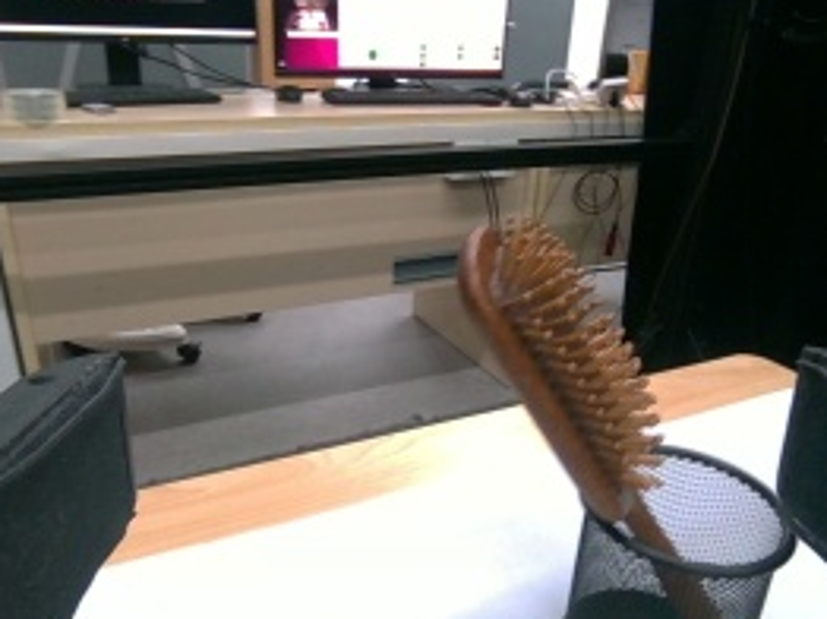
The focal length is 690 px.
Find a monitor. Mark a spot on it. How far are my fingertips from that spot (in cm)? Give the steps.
Where the fingertips would meet: at (441, 379), depth ≈ 11.4 cm
Monitor: at (383, 20), depth ≈ 168.5 cm
Forward = object depth − fingertip depth = 168.5 − 11.4 = 157.1 cm
Right of the fingertips ≈ -1.0 cm
Down from the fingertips ≈ -78.2 cm
Total distance = √(forward² + right² + down²) = √(157.1² + (-1.0)² + (-78.2)²) = 175.5 cm
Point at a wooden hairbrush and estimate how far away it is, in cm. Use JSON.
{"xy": [560, 345], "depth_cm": 25.4}
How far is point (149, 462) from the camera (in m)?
1.532
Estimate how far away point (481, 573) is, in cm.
39.5
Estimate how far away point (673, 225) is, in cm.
149.0
